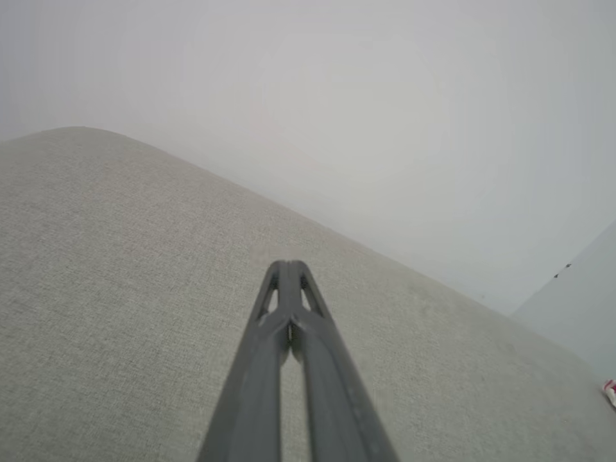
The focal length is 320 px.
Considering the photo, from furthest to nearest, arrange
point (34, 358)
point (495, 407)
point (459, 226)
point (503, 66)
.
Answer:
1. point (459, 226)
2. point (503, 66)
3. point (495, 407)
4. point (34, 358)

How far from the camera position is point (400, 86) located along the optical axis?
0.58 meters

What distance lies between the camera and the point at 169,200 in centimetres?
35.3

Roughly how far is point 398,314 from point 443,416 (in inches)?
4.18

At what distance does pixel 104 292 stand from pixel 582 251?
0.97 m

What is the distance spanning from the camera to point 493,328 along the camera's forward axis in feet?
1.38

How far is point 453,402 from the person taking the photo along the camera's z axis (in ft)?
0.96

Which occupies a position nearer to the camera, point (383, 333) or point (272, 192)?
point (383, 333)

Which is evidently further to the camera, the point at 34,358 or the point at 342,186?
the point at 342,186

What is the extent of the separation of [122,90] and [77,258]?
495mm

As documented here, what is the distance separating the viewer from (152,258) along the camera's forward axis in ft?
0.89

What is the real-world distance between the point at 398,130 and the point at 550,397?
1.558 feet

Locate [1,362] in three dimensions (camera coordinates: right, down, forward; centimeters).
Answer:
(-17.8, 7.7, 16.7)

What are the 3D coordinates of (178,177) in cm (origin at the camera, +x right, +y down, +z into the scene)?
(-17.3, -7.2, 40.8)

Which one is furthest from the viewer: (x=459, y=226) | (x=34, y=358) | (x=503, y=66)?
(x=459, y=226)

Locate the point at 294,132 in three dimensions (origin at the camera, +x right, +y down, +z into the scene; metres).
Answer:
(-0.026, -0.199, 0.625)

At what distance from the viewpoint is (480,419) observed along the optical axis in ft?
0.95

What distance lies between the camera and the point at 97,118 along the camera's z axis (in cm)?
61.3

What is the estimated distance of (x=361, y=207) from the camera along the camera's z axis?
70.8 centimetres

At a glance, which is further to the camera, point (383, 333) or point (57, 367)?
point (383, 333)

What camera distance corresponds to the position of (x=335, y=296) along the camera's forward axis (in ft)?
1.10

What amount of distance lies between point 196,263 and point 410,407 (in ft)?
0.73

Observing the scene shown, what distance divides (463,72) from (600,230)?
0.51m
